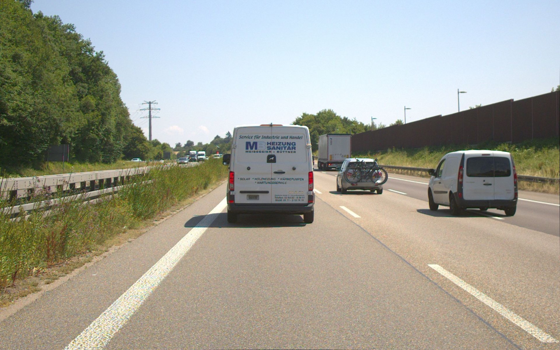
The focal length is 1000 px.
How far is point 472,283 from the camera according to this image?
12.5m

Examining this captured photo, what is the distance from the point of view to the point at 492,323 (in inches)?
375

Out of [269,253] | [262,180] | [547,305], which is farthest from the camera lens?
[262,180]

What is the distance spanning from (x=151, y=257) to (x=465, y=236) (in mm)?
7238

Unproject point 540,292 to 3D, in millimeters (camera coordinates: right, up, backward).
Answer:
(3055, -1407, -11639)

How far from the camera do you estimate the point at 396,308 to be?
10298mm

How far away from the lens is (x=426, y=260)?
15.1 m

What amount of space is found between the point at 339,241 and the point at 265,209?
3.16m

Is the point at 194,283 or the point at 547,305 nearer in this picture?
the point at 547,305

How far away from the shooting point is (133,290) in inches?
458

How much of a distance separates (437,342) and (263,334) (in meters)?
1.52

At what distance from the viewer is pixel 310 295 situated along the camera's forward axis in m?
11.3

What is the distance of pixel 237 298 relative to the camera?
11.0 meters

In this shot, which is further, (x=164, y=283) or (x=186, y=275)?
(x=186, y=275)

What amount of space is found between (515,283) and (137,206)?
37.0 ft

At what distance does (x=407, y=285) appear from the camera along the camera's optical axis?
39.9 feet

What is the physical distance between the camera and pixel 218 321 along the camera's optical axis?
9.41 meters

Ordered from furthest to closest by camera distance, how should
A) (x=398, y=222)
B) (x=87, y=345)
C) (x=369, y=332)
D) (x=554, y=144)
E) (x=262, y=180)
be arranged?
1. (x=554, y=144)
2. (x=398, y=222)
3. (x=262, y=180)
4. (x=369, y=332)
5. (x=87, y=345)

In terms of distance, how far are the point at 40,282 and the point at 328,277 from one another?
3626mm

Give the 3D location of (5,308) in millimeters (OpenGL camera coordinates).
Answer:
(-2815, -1403, -10337)

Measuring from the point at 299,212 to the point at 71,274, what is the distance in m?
8.42

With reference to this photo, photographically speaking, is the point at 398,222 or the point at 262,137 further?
the point at 398,222

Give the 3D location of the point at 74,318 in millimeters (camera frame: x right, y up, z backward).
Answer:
(-1947, -1397, -9550)
